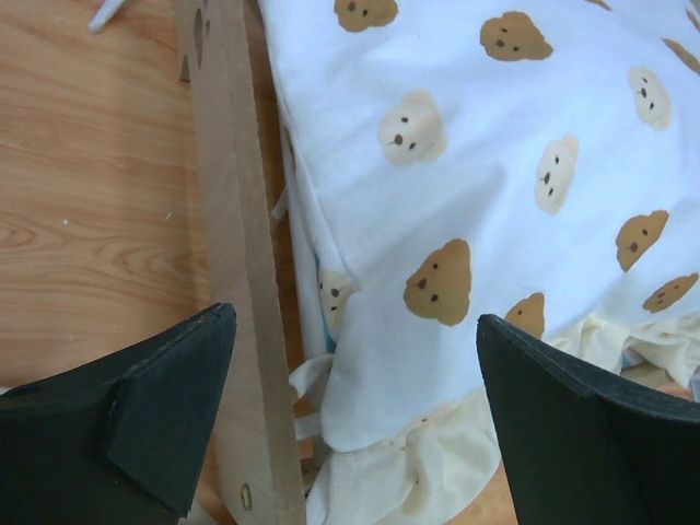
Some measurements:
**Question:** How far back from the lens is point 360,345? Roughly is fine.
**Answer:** 0.21 m.

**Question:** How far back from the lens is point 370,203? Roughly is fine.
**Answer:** 0.21 m.

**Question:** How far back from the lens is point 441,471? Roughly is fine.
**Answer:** 0.23 m.

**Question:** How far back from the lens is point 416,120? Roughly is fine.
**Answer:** 0.21 m.

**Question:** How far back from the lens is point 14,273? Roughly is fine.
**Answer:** 0.27 m.

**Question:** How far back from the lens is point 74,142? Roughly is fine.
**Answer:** 0.30 m.

